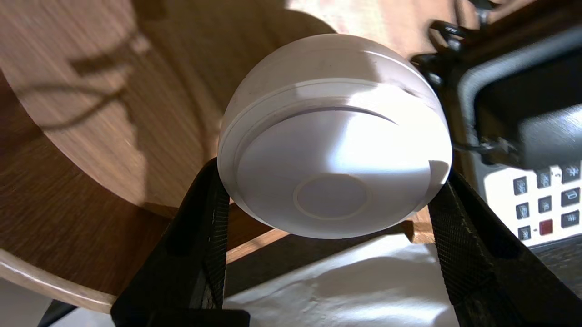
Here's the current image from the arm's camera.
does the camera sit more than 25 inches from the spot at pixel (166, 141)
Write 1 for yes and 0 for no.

0

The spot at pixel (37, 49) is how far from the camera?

9.0 inches.

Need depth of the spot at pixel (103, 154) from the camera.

10.8 inches.

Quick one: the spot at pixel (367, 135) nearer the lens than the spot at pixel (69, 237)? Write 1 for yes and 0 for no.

1

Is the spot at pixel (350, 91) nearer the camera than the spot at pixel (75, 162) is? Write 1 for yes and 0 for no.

1

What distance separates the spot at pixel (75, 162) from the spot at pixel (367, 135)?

11.7 inches.

